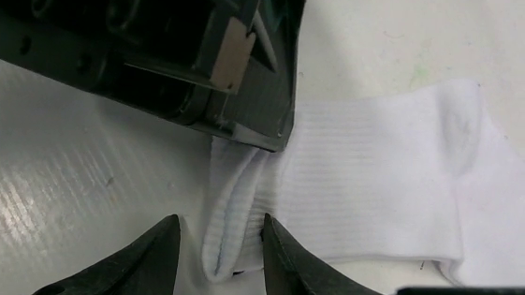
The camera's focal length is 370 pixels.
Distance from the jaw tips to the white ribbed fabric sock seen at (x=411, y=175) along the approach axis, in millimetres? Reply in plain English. The white ribbed fabric sock seen at (x=411, y=175) lies ahead of the gripper tips, along the gripper axis, by 34 millimetres.
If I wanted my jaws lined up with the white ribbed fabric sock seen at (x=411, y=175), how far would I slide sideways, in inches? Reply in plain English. To be in line with the white ribbed fabric sock seen at (x=411, y=175), the fingertips should slide 3.6 inches right.
